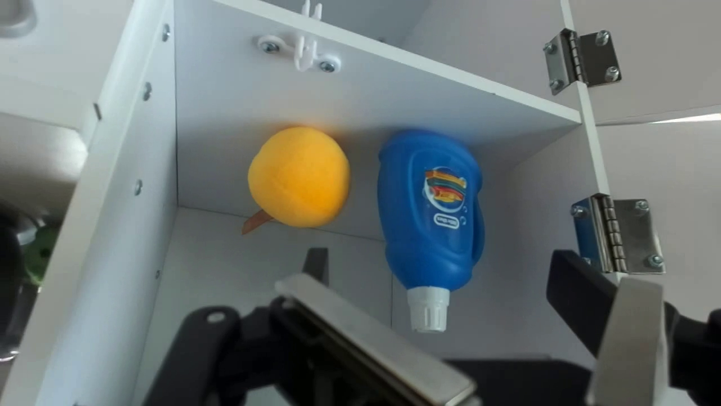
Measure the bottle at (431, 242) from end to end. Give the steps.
Physical size: about 12.4 cm
Edge pixels: (427, 130), (435, 332)
Apparent size = sqrt((435 - 427)^2 + (332 - 130)^2) = 202 px
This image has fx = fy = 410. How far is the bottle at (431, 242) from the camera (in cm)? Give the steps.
Distance from the camera = focal length * physical size / apparent size = 410 * 12.4 / 202 = 25.2 cm
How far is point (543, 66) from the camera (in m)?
0.302
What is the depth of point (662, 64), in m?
0.263
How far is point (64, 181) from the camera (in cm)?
16.6
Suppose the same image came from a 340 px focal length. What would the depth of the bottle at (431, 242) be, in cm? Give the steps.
Distance from the camera = focal length * physical size / apparent size = 340 * 12.4 / 202 = 20.9 cm
